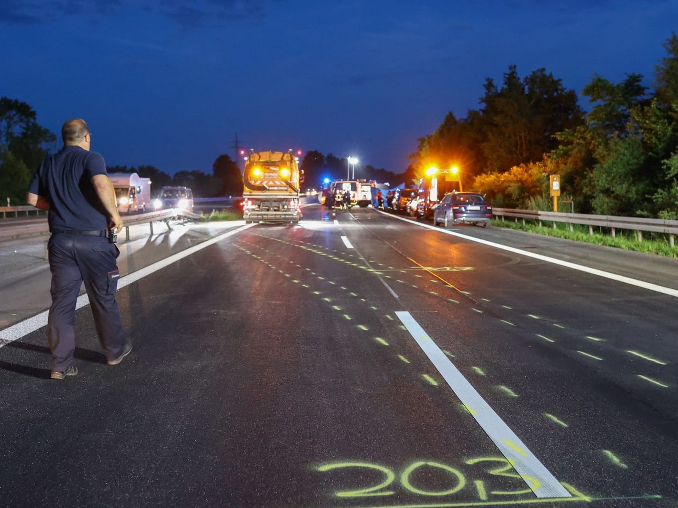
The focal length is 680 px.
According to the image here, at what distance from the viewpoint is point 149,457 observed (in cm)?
402

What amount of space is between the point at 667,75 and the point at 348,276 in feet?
72.9

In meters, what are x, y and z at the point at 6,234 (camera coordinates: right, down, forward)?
(-6.68, -0.38, 13.84)

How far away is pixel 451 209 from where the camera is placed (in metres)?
28.7

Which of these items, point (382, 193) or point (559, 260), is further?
point (382, 193)

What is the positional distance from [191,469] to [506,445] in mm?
1877

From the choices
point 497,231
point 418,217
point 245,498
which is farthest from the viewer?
point 418,217

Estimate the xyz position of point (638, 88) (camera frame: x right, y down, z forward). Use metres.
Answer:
(16.01, -8.85, 36.16)

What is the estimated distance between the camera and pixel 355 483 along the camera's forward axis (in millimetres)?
3645

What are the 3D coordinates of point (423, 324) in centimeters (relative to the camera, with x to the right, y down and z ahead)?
(99, 82, 790)

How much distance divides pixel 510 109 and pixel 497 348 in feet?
187

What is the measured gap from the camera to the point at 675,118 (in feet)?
82.0

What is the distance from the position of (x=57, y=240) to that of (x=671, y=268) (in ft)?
37.8

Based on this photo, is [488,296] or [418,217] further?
[418,217]

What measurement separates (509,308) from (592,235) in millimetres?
13596

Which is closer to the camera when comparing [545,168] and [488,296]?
[488,296]

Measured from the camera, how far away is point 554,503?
3403 mm

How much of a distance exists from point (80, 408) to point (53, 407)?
22 centimetres

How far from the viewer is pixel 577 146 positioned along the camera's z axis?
3657 cm

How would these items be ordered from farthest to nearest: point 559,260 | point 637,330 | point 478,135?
point 478,135
point 559,260
point 637,330

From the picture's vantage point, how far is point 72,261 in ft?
18.4

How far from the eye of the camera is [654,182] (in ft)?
85.0

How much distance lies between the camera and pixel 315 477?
12.2 feet
